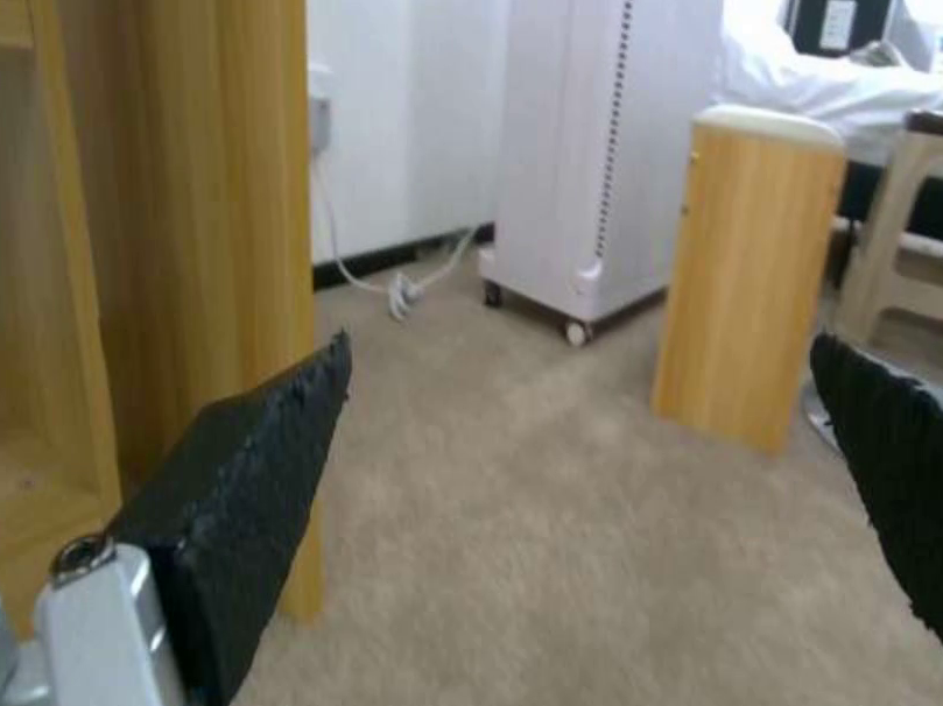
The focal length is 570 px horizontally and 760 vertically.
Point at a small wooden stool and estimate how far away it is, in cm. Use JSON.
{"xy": [765, 181], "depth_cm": 90.6}
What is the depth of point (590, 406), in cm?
105.4
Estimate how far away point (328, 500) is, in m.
0.740
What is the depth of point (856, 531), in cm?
83.9
